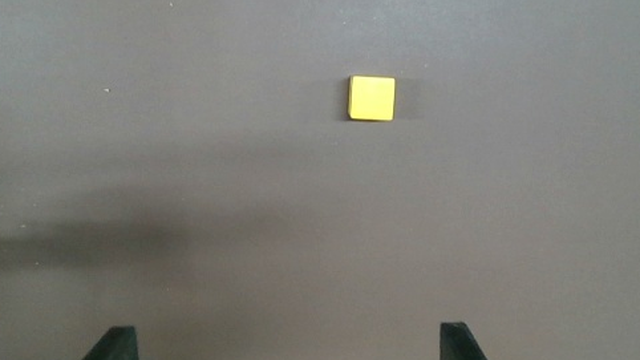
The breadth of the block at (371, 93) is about 5.4 centimeters.
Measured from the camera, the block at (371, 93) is 61.6 centimeters away.
